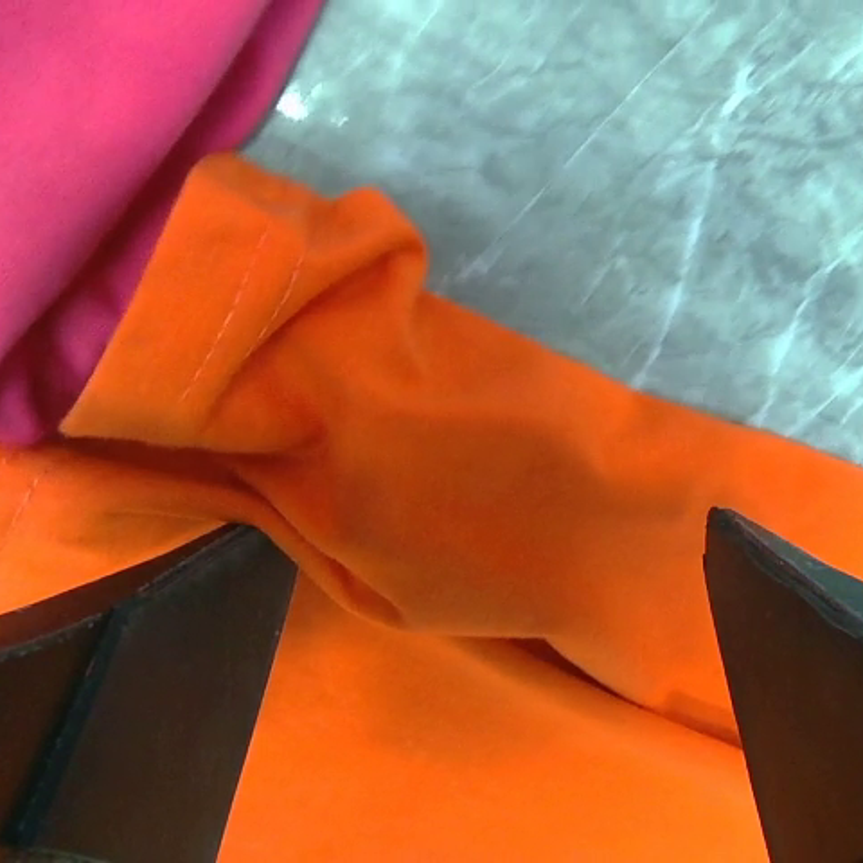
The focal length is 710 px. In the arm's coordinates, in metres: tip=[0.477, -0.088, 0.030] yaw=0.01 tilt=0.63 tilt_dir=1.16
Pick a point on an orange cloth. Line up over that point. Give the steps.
Orange cloth: at (504, 691)
Spot straight below the gripper: (499, 519)
Error right in the picture ≈ 0.004 m
Error up in the picture ≈ -0.053 m
Picture right, in the arm's axes = (cos(yaw), sin(yaw)) = (cos(0.01), sin(0.01)) = (1.000, 0.010)
Picture up, in the arm's axes = (-sin(yaw), cos(yaw)) = (-0.010, 1.000)
Move = error right × picture right + error up × picture up = 0.004 × (1.000, 0.010) + (-0.053) × (-0.010, 1.000) = (0.005, -0.053) m
Target = tip + move = (0.477, -0.088) + (0.005, -0.053) = (0.482, -0.141) m
Distance to move = √(0.005² + (-0.053)²) = 0.053 m
Lined up before the move (within 0.02 m)? 0.053 ≥ 0.02, so no
